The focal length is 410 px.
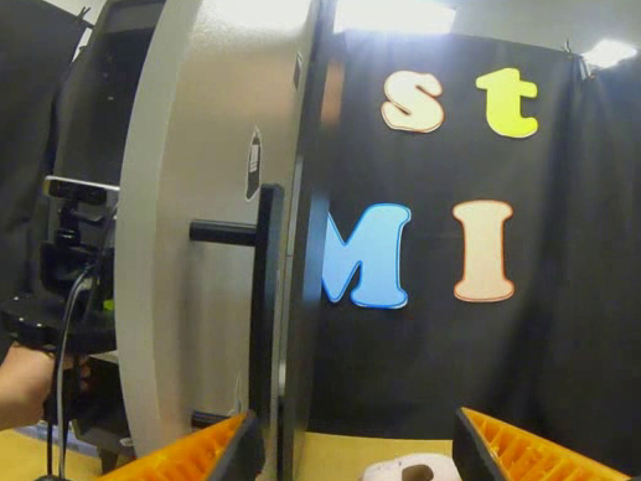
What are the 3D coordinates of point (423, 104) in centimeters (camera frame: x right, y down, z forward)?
(28.9, -44.4, 105.2)

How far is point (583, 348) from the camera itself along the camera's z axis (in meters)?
0.73

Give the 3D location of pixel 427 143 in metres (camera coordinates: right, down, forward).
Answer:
(0.284, -0.299, 1.015)

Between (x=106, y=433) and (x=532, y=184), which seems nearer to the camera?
(x=106, y=433)

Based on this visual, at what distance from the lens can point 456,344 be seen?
0.88m

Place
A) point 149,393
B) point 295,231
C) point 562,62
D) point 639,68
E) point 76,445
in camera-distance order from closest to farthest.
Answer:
1. point 149,393
2. point 295,231
3. point 76,445
4. point 639,68
5. point 562,62

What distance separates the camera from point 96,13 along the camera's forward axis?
109.0 cm

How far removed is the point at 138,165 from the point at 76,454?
31.57 inches

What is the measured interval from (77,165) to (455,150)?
0.89 m

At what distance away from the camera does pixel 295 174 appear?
452 millimetres

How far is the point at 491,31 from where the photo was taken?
1098 millimetres

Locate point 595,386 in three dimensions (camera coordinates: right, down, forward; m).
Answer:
(0.598, 0.371, 0.666)

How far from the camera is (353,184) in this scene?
994mm

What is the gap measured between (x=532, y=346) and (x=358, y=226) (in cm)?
56.0

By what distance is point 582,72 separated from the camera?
3.171ft

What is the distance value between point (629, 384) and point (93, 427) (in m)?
1.02

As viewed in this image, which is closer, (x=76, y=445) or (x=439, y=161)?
(x=76, y=445)

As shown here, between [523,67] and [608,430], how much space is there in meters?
1.18

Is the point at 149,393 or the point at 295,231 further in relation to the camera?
the point at 295,231

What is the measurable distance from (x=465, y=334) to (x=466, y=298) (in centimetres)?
10.0

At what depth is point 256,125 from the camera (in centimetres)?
23.6

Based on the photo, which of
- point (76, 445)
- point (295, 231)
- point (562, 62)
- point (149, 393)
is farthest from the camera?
point (562, 62)

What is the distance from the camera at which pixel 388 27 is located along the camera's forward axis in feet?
3.78
